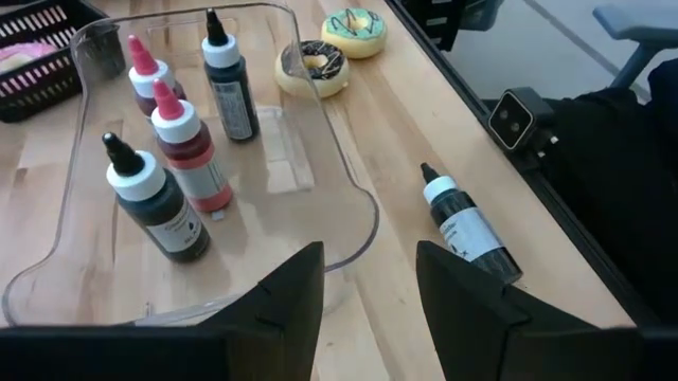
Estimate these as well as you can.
Turning the picture a quarter turn counterclockwise, is the white cap at x=138, y=186 then above or below the donut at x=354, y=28?
below
Two claims: the white cap at x=138, y=186 is to the left of the doughnut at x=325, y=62, or the white cap at x=138, y=186 is to the right of the doughnut, from the camera's view. Which direction appears in the false claim: left or right?
right
If you pan a magnifier upward starting at the photo's bottom edge, which of the donut or the white cap at x=138, y=186 does it pass over first?
the white cap
If this photo were converted to a disparity image with closer points shown lighter, which would be lighter, the doughnut or the white cap at x=138, y=186?
the white cap
A graduated filter darkens the photo progressively toward its top edge. Which of the doughnut or the white cap at x=138, y=186 gets darkened more?
the doughnut
